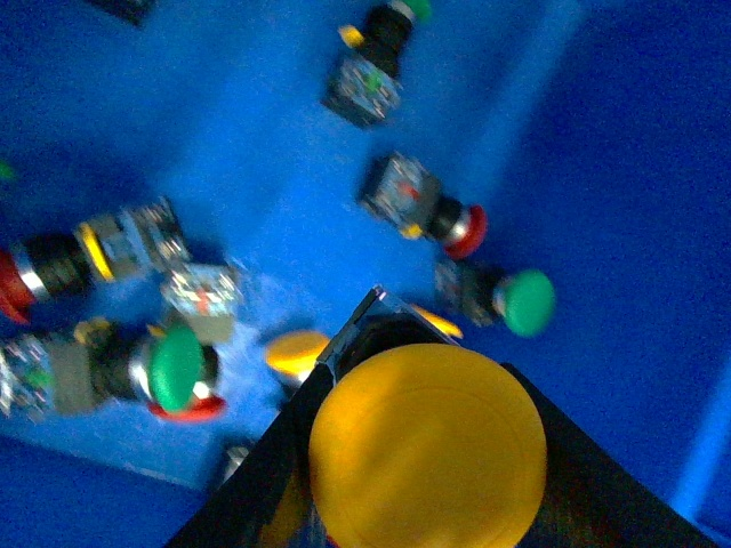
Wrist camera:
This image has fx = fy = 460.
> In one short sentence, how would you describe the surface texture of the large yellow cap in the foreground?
The surface of the cap appears smooth.
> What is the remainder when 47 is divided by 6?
The remainder is 5
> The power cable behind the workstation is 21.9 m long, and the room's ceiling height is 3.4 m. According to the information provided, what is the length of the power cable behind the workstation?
21.9 m
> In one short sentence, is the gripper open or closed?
The gripper is closed around an object.
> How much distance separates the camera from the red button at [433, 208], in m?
0.269 metres.
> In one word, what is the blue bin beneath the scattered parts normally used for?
Storage
